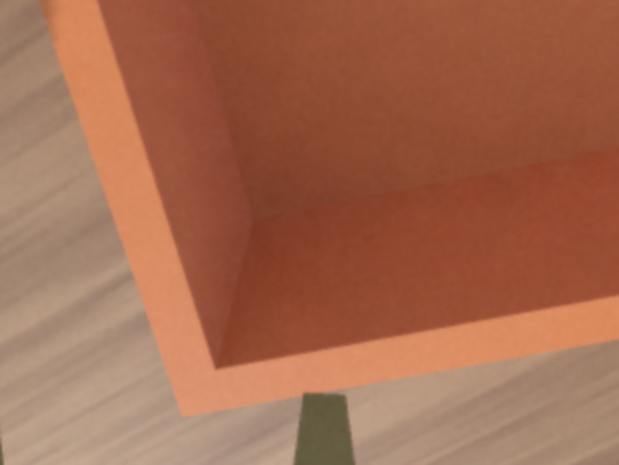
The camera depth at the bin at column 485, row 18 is 6.4 inches.
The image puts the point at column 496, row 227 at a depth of 6.0 inches.
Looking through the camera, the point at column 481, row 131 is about 6.8 inches away.
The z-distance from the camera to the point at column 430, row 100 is 6.7 inches.
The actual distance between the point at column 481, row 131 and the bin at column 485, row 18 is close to 1.0 inches.
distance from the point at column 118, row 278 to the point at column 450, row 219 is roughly 3.4 inches
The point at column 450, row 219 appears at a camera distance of 6.3 inches.
